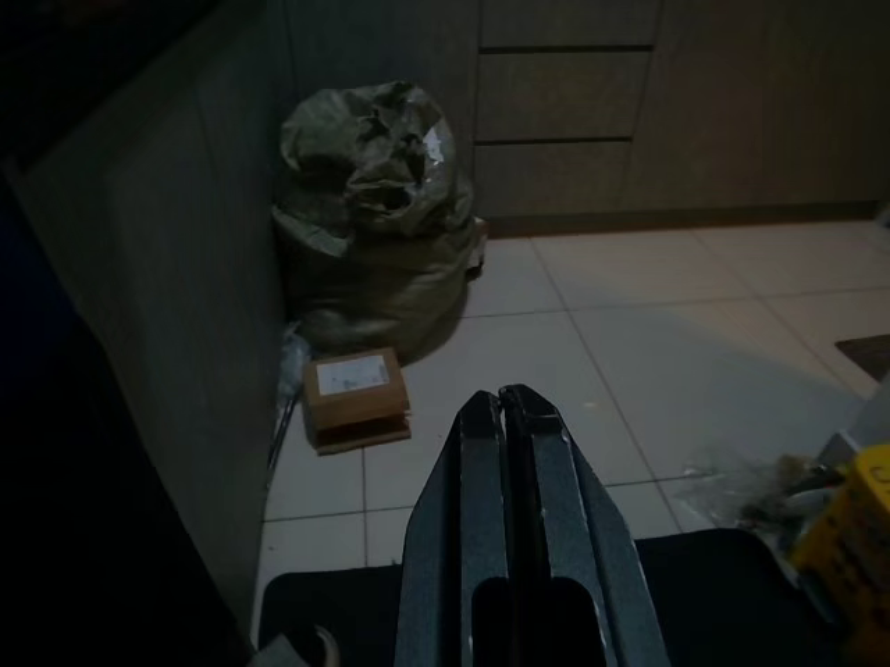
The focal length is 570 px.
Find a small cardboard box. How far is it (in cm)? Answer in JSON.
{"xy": [353, 395], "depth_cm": 113.6}
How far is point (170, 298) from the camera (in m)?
0.603
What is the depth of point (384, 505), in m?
1.053
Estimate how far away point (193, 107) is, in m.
0.741
